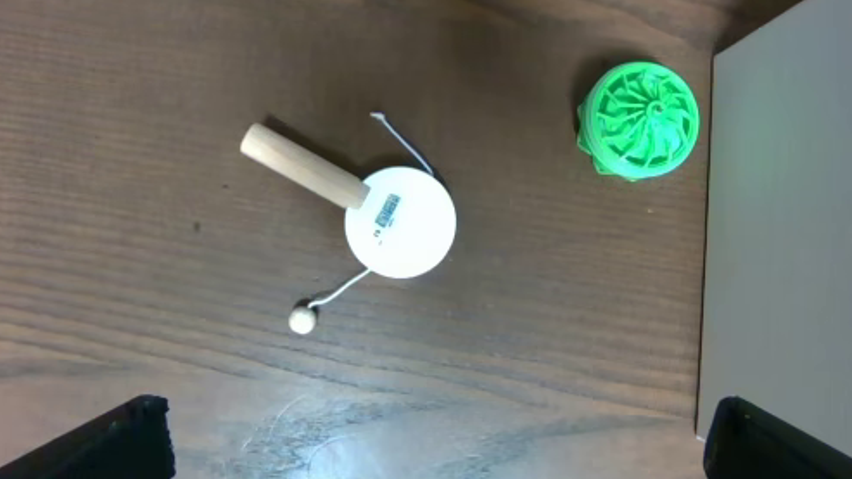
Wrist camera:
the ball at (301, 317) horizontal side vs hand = left
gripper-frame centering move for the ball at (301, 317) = left 0.058 m / down 0.075 m
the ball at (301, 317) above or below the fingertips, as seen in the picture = above
